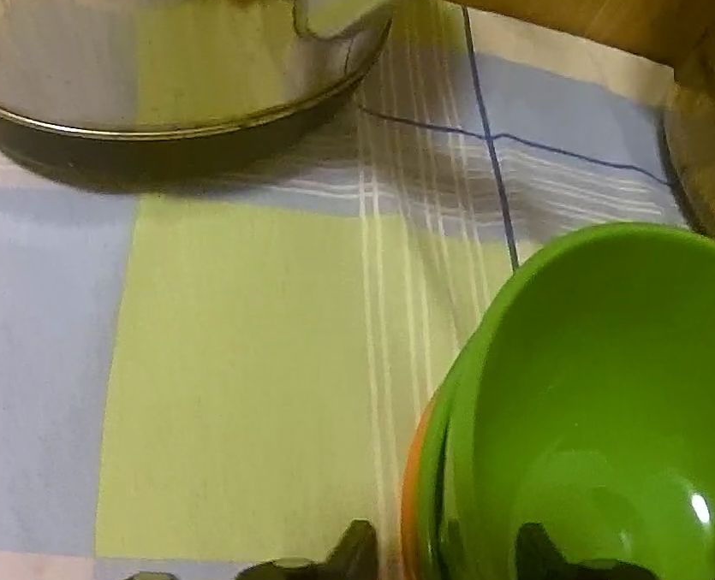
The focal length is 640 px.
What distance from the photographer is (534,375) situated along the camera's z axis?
17.0cm

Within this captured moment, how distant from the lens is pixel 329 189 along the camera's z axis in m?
0.28

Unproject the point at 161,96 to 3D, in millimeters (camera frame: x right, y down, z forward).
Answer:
(-73, -72, 219)

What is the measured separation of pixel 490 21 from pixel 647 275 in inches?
11.37

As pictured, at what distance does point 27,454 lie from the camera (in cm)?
19.4

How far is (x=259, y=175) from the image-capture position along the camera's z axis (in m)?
0.28

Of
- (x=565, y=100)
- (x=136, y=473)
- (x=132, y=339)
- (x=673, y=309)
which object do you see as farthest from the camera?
(x=565, y=100)

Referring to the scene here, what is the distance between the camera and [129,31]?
196mm

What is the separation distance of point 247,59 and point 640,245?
148 millimetres

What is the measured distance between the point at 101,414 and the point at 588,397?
0.532ft

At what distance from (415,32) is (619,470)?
290mm

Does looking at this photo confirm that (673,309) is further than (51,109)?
No

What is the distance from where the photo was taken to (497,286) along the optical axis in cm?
28.0

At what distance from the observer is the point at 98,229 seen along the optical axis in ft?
0.81

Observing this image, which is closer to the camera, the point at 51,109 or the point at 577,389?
the point at 577,389

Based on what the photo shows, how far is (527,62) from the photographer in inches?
14.89

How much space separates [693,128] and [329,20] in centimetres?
22.5

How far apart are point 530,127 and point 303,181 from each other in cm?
14.1

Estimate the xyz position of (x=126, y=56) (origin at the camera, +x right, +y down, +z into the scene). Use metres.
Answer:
(-0.082, -0.083, 0.204)

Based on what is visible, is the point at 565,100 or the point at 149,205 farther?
the point at 565,100

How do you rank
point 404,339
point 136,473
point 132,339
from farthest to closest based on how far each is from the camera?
point 404,339 → point 132,339 → point 136,473

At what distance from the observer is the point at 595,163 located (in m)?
0.34

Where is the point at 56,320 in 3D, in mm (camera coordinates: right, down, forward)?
(-114, 8, 222)
